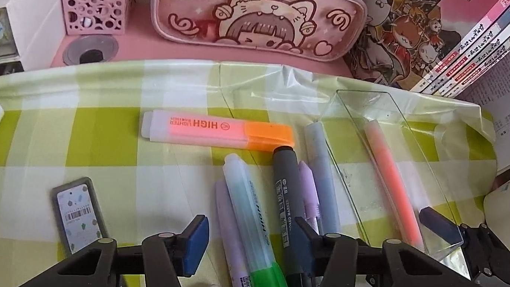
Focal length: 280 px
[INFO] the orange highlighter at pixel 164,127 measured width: 2.3 centimetres
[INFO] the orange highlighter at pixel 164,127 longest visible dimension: 11.8 centimetres
